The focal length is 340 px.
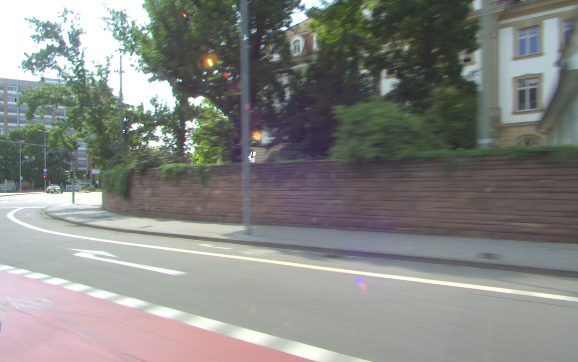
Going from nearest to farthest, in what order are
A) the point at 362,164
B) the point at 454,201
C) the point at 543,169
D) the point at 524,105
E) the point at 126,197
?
the point at 543,169 < the point at 454,201 < the point at 362,164 < the point at 126,197 < the point at 524,105

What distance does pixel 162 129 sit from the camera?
107 feet

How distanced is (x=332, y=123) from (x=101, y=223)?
10966 millimetres

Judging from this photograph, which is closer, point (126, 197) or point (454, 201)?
point (454, 201)

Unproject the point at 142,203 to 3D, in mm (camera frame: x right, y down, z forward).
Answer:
(-7678, 1125, 18271)

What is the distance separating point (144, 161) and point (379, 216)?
12.6 meters

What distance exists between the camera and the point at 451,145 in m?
13.5

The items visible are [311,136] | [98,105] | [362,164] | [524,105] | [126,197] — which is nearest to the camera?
[362,164]

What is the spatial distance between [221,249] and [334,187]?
4.64 metres

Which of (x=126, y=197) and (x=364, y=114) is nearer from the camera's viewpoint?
(x=364, y=114)

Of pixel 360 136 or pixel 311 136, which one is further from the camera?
pixel 311 136

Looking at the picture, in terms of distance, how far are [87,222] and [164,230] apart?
593 cm

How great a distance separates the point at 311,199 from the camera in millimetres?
12298

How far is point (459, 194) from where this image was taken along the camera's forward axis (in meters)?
9.70

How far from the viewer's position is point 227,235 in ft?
36.9

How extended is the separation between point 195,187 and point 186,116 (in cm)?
1840

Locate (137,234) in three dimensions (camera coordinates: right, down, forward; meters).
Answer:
(-5.45, 1.85, 12.49)

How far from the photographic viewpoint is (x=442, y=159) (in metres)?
9.93

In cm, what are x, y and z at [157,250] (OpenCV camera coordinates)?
(-341, 174, 899)

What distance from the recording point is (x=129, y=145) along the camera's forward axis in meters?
29.8

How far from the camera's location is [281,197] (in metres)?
13.1

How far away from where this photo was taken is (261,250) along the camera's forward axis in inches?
354

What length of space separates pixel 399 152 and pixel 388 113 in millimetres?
1304
